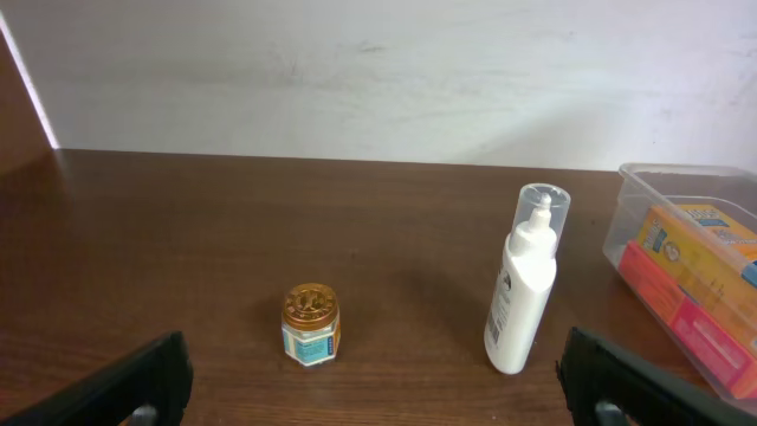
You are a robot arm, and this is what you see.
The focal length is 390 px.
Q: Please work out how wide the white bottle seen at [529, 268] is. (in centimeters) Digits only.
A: 3.3
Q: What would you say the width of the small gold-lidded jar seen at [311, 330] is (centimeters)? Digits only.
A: 4.0
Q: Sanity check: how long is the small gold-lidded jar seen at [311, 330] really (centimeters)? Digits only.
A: 6.0
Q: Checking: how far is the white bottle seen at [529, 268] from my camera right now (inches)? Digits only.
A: 9.4
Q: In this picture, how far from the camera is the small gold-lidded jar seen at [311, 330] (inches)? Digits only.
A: 10.5
